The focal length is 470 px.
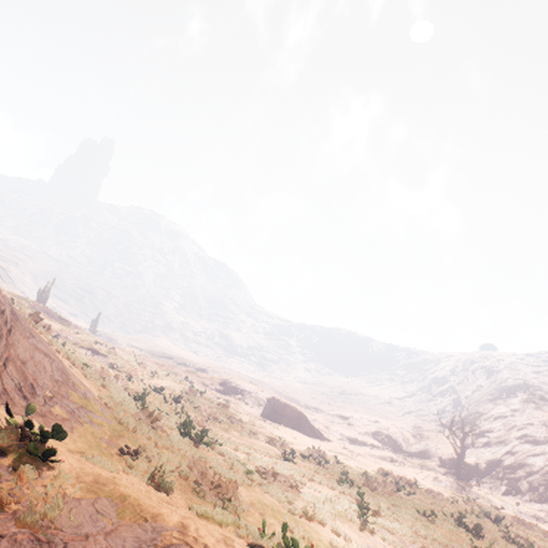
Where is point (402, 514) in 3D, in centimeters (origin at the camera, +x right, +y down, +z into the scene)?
(429, 826, 1876)

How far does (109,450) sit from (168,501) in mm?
2392

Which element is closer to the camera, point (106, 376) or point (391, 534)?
point (391, 534)

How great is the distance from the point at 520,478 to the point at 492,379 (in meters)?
30.3

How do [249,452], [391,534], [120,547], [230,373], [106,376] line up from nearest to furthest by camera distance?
1. [120,547]
2. [391,534]
3. [106,376]
4. [249,452]
5. [230,373]

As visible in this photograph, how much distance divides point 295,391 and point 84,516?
7644 cm

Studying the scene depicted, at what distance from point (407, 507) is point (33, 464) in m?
18.6

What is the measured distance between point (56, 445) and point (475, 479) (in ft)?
178

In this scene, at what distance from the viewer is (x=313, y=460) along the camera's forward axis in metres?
28.6

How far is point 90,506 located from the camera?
6.10 meters

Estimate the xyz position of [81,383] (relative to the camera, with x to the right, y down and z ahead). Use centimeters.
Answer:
(-467, 258, 1123)

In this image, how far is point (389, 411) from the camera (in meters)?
79.1

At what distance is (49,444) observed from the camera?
7.51 m

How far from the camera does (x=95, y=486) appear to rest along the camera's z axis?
656 cm

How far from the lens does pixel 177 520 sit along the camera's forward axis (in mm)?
6360

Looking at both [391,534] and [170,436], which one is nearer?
[170,436]

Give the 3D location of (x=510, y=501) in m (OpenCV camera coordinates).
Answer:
(19.76, 19.05, 47.19)

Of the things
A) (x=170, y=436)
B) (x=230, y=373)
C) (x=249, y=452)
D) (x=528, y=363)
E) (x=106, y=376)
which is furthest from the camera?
(x=528, y=363)

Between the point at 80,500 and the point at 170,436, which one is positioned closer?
the point at 80,500

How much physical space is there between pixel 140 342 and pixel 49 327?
2499 inches

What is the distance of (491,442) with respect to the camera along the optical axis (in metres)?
60.5

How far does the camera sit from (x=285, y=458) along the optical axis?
23690mm

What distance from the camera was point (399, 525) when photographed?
1672 centimetres
